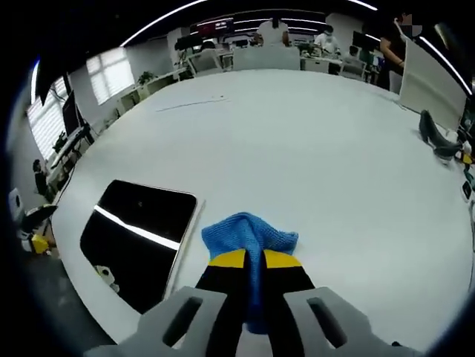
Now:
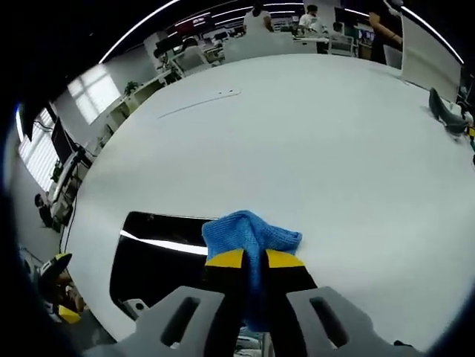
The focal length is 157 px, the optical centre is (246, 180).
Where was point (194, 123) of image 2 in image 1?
[186, 120]
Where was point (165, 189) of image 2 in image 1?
[146, 168]
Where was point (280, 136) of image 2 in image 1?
[247, 138]
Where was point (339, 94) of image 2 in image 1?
[323, 109]
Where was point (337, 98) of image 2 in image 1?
[318, 112]
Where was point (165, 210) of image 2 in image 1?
[141, 184]
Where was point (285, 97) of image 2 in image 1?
[268, 107]
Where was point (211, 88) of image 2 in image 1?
[211, 92]
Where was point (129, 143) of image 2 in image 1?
[130, 128]
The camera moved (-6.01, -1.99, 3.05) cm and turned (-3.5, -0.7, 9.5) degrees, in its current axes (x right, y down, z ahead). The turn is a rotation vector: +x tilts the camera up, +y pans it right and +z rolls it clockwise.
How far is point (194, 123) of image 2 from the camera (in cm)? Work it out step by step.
Match in image 1: (186, 120)
Lens distortion: too large to triangulate
Depth: about 32.3 cm
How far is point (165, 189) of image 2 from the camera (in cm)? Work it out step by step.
Match in image 1: (146, 168)
Lens distortion: too large to triangulate
Depth: about 21.6 cm
